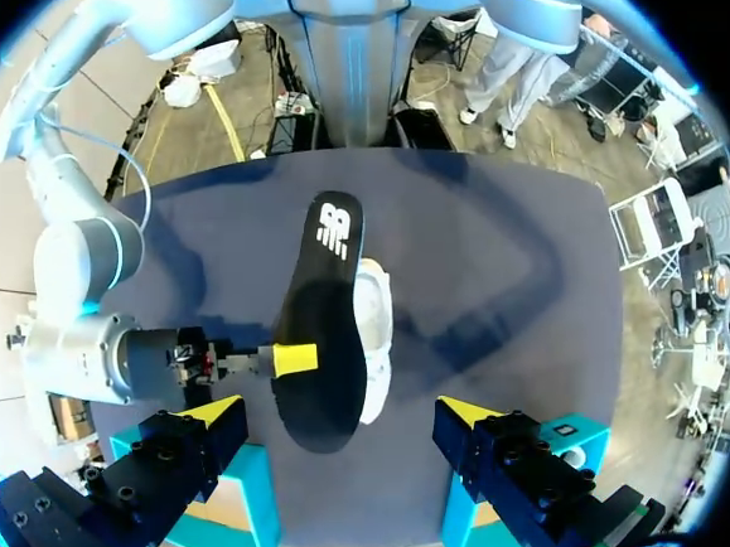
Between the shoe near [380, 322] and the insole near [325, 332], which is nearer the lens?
Pretty sure it's the insole.

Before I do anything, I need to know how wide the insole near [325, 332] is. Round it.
Probably around 7 cm.

